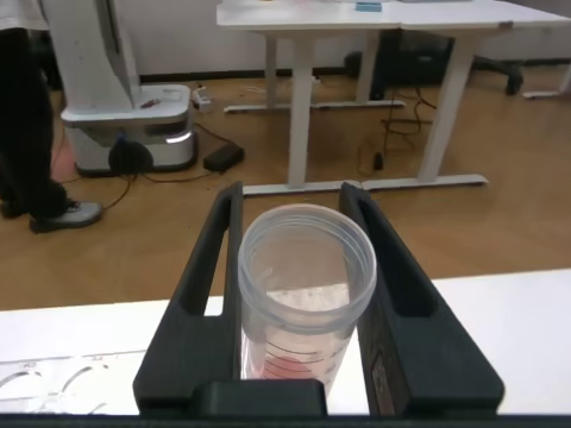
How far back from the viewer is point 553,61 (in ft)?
11.087

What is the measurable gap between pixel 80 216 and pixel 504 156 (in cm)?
206.5

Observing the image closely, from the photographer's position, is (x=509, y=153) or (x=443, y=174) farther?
(x=509, y=153)

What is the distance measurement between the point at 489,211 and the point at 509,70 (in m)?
1.580

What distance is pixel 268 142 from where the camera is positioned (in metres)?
2.116

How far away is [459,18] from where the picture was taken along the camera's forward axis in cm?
132.2

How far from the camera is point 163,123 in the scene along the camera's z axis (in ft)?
5.573

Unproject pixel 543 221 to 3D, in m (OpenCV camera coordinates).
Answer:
(1.042, 0.031, 1.619)

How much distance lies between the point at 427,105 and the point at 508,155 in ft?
2.360

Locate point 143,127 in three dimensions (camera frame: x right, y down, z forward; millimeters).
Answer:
(-653, -397, 1721)

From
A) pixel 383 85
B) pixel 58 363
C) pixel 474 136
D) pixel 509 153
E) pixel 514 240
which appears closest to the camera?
pixel 58 363

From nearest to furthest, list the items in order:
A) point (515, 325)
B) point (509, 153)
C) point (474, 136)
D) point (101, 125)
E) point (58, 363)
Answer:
1. point (58, 363)
2. point (515, 325)
3. point (101, 125)
4. point (509, 153)
5. point (474, 136)

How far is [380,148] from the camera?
209.7 centimetres

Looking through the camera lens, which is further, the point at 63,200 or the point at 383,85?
the point at 383,85

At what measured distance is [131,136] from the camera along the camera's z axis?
5.637 ft

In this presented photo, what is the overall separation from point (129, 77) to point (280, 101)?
1.159 meters

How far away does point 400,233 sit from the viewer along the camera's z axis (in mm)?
1527

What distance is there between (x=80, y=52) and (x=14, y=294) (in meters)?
0.981

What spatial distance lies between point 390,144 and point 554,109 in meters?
1.283

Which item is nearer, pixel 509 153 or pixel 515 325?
pixel 515 325

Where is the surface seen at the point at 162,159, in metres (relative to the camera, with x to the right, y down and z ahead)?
(-0.586, -0.258, 1.790)

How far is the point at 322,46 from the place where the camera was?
3.047 m

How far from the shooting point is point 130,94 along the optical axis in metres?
1.675
